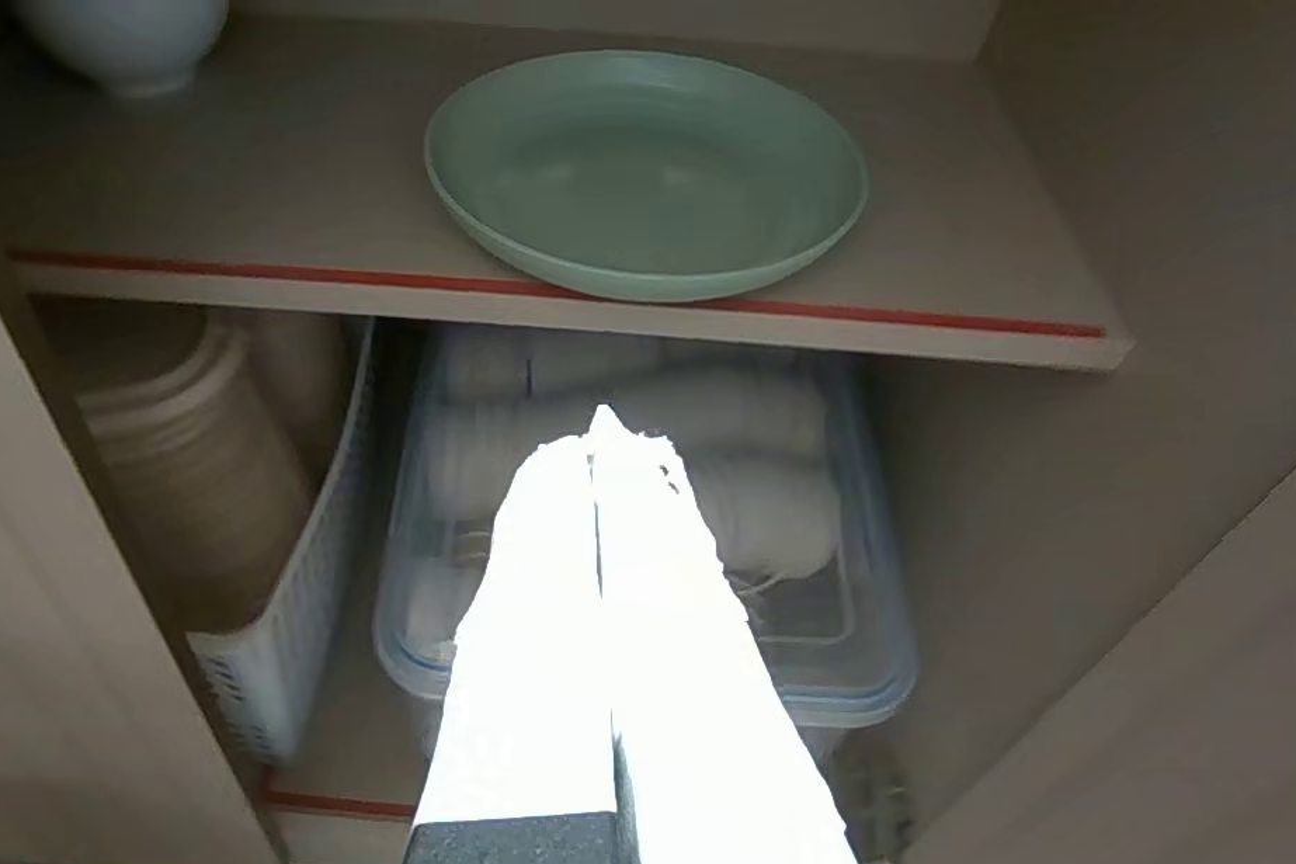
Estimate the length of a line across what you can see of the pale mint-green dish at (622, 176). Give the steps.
Physical size: about 20.4 cm
Edges: (430, 176), (867, 176)
Apparent size = 867 - 430 = 437 px
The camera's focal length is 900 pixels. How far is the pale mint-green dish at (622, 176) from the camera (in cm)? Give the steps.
Distance = focal length * physical size / apparent size = 900 * 20.4 / 437 = 42.0 cm
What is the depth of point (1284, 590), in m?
0.295
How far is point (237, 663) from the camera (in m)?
0.542
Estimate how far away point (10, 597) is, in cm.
38.0
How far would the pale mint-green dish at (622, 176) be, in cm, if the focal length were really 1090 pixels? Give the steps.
Distance = focal length * physical size / apparent size = 1090 * 20.4 / 437 = 50.9 cm
